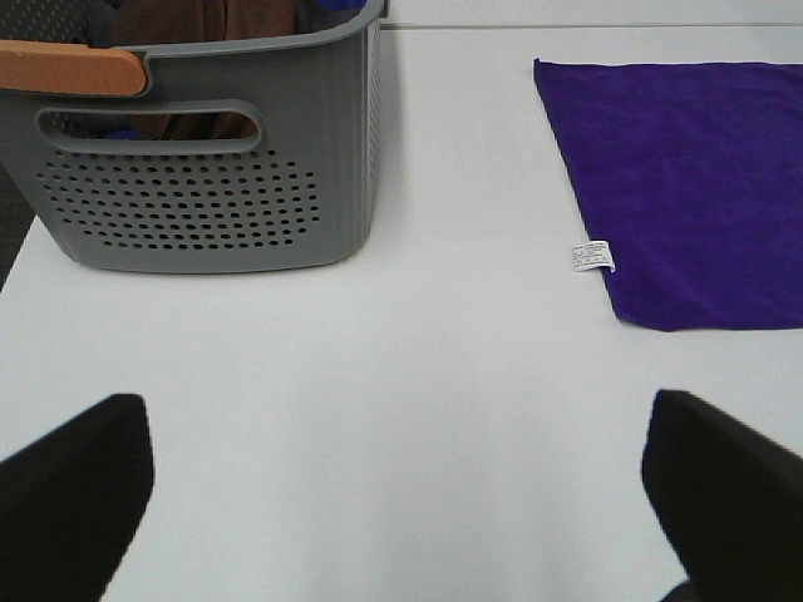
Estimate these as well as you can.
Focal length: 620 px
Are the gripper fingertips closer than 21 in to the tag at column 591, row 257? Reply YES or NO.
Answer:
YES.
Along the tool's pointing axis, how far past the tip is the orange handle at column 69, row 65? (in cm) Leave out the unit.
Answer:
21
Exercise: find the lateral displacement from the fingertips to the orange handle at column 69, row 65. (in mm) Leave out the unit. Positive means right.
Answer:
-154
